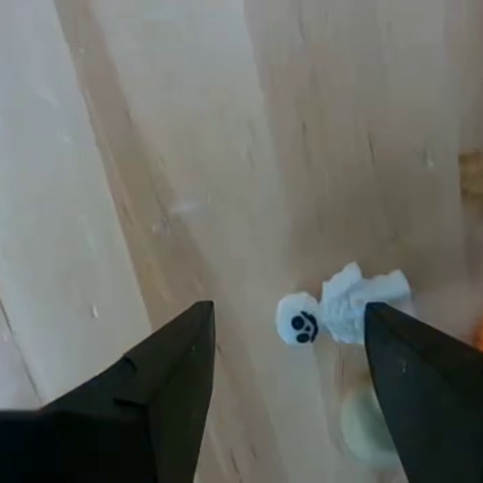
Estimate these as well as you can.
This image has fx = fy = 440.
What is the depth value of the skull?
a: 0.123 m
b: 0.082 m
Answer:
a
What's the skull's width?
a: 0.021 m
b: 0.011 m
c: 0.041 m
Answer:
b
